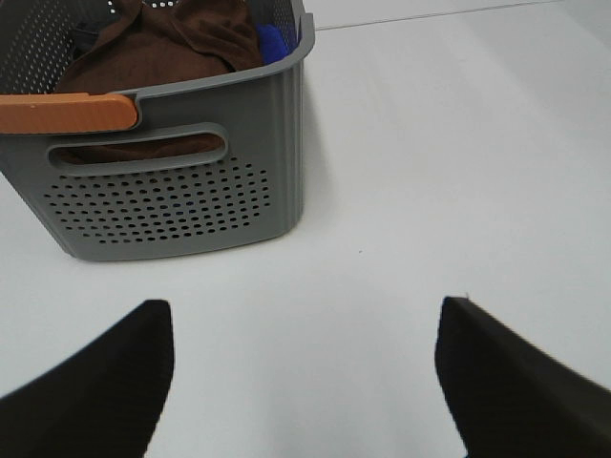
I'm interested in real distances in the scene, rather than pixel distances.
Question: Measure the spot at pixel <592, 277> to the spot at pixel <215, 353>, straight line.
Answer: Approximately 0.327 m.

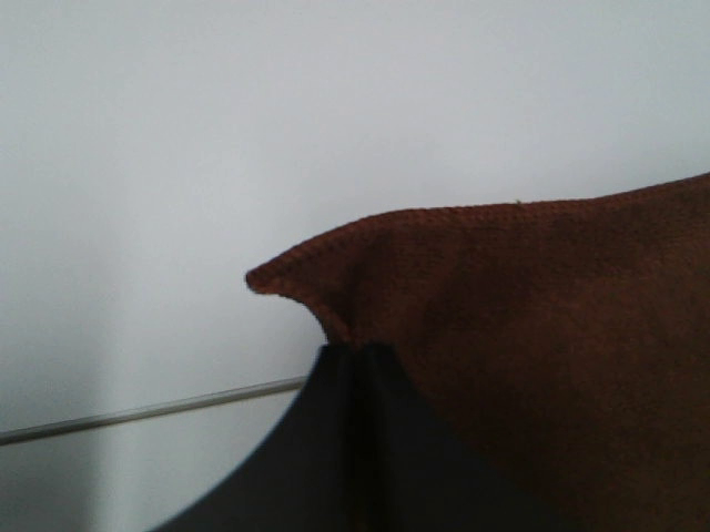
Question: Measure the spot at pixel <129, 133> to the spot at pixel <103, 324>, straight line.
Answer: Approximately 0.102 m.

